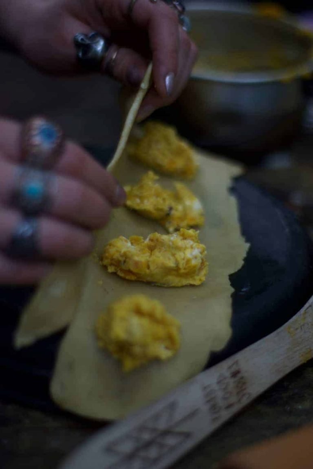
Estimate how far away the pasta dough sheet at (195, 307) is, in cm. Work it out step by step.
Endpoints: (202, 152), (111, 420)
Physical span ≈ 13.2 cm
Span in the image = √((202 - 111)² + (420 - 152)²) = 283 px
Focal length ≈ 1050 px
Distance = focal length × physical span / span in the image = 1050 × 13.2 / 283 = 49.0 cm
